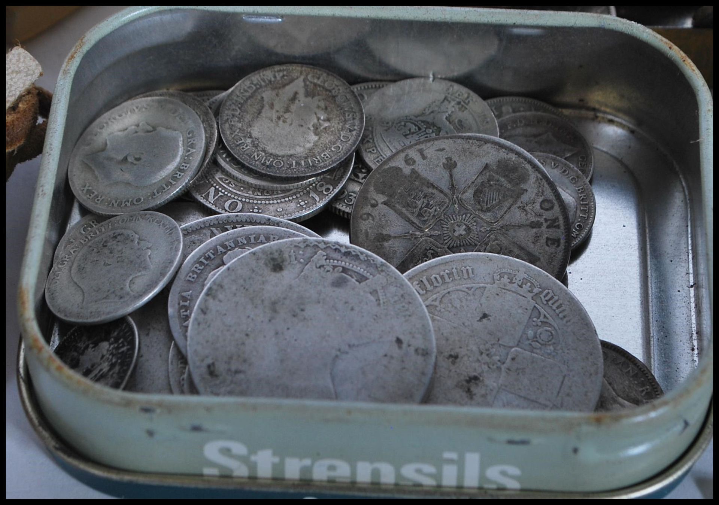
Estimate how far point (482,185) lies from the silver coin at (311,327) in the physical scene. -> 33 mm
What is the distance between point (6,386) and point (562,427), measured point to point? -> 71 mm
how far away is point (6,386) from the camera in this shot -> 155 mm
Which sits in front relative to the camera, point (30,131) or point (562,427)? -> point (562,427)
Is the silver coin at (311,327) less than 200 mm away from where the picture was taken? -> yes
Checking: how far is point (482,185) from my camera right now? -> 158 mm
